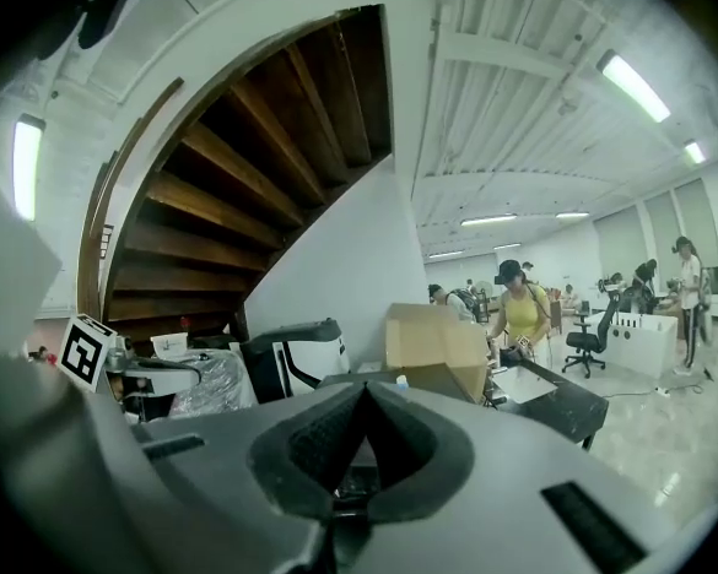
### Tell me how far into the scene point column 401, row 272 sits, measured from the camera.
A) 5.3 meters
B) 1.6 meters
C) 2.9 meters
B

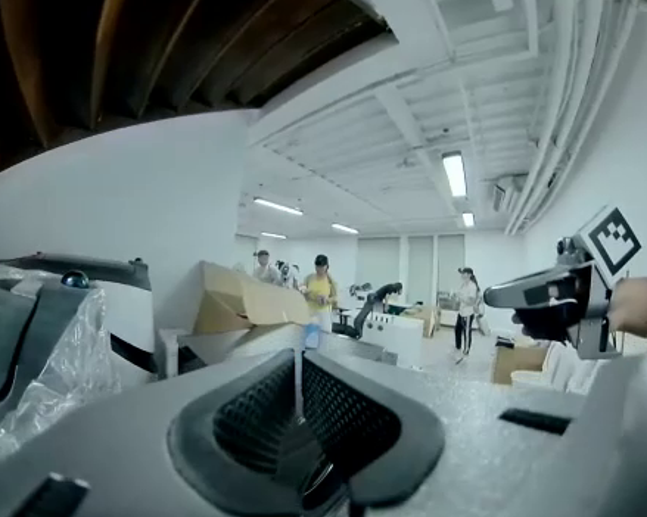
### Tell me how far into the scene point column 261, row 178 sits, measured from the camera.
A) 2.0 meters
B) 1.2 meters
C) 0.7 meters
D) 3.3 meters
D

